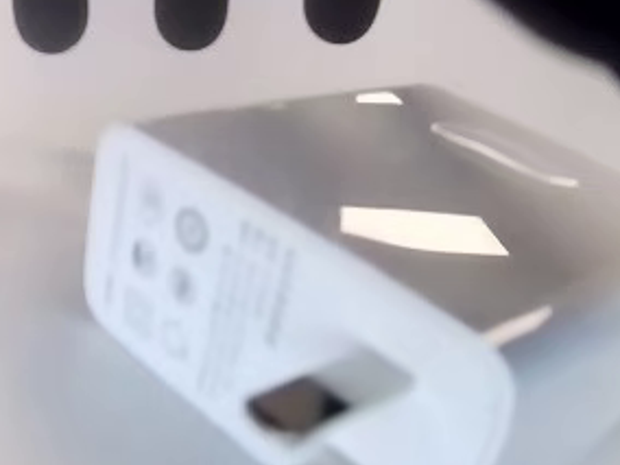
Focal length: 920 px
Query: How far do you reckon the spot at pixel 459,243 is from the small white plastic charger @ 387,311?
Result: Estimated: 1.5 cm.
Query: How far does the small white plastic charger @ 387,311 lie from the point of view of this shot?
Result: Close to 8.1 cm.
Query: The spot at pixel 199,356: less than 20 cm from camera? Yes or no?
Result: Yes.
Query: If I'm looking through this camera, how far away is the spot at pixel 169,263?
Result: Around 10.0 cm.
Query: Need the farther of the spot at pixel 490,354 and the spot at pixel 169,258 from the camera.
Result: The farther one is the spot at pixel 169,258.
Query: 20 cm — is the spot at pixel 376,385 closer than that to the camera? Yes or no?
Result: Yes.
